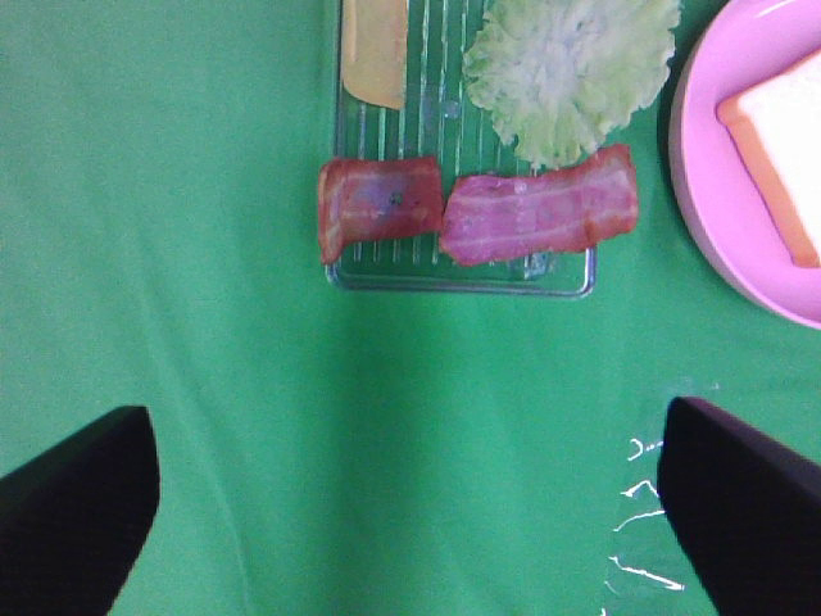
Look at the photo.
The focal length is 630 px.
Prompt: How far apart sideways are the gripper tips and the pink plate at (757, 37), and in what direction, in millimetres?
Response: right 210 mm

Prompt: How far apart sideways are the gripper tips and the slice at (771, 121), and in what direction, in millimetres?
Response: right 205 mm

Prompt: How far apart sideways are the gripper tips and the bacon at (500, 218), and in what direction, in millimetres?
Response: right 55 mm

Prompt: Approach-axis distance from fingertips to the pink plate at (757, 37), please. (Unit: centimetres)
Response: 29.7 cm

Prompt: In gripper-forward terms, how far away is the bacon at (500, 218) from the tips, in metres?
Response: 0.239 m

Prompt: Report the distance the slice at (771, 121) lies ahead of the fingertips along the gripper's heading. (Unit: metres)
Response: 0.258 m

